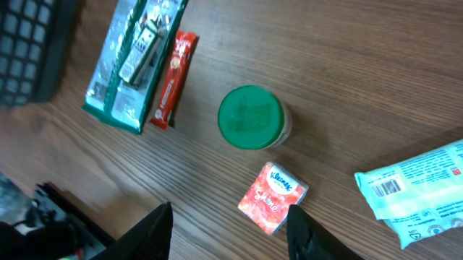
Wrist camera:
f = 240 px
Seen from the wrist camera, the packet at column 412, row 190 is offset from the fingertips by 17.7 cm right.
Seen from the wrist camera, the green snack bag at column 118, row 97 is offset from the fingertips by 19.2 cm left.
Seen from the wrist camera, the ribbed green lid is offset from the fingertips by 2.1 cm right.
Looking through the camera, the green snack bag at column 118, row 97 is about 40.0 cm away.
